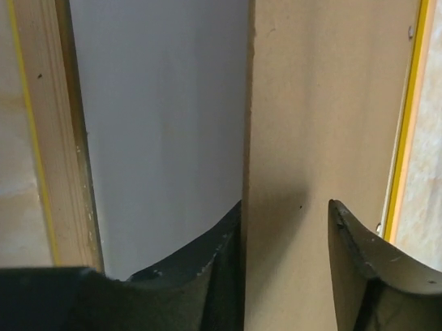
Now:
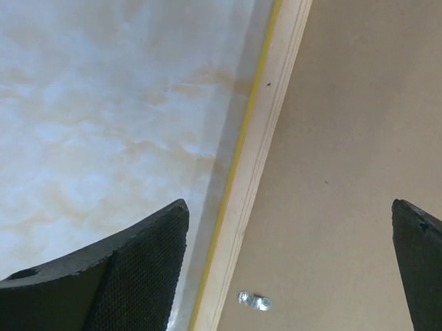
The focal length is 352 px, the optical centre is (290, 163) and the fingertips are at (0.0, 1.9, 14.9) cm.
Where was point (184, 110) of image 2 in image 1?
out of view
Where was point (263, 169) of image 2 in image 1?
[78, 176]
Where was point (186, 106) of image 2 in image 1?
out of view
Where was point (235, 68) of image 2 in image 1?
[2, 82]
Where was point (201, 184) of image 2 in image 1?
[30, 222]
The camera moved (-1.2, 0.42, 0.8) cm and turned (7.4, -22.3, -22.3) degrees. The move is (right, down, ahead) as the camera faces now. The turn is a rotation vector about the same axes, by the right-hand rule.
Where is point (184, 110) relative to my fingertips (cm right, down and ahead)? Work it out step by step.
Match in image 1: out of view, so can't triangulate
Depth: about 19.3 cm
Right of the camera = (x - centre x) * depth / focal length = (184 - 290) * 19.3 / 352 = -5.8 cm
Down from the camera = (y - centre y) * depth / focal length = (110 - 163) * 19.3 / 352 = -2.9 cm
From the fingertips = (right, down, depth) - fingertips = (-5.8, -2.9, 19.3) - (0.0, 1.9, 14.9) = (-5.8, -4.8, 4.4) cm
Would closing now pinch that exact spot? no
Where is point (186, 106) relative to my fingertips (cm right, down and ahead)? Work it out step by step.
Match in image 1: out of view, so can't triangulate
Depth: about 19.3 cm
Right of the camera = (x - centre x) * depth / focal length = (186 - 290) * 19.3 / 352 = -5.7 cm
Down from the camera = (y - centre y) * depth / focal length = (106 - 163) * 19.3 / 352 = -3.1 cm
From the fingertips = (right, down, depth) - fingertips = (-5.7, -3.1, 19.3) - (0.0, 1.9, 14.9) = (-5.7, -5.0, 4.4) cm
Would closing now pinch that exact spot? no
